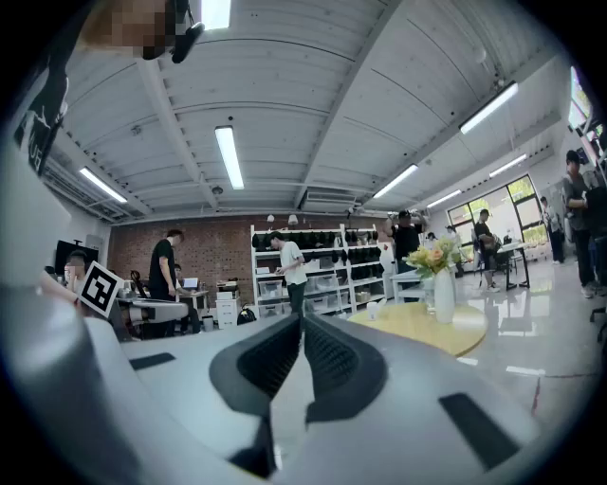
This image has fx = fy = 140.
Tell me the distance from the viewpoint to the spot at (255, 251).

About 274 cm.

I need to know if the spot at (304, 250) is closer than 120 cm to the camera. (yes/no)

No.

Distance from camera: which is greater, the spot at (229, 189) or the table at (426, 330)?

The spot at (229, 189).

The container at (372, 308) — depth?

About 58 cm.

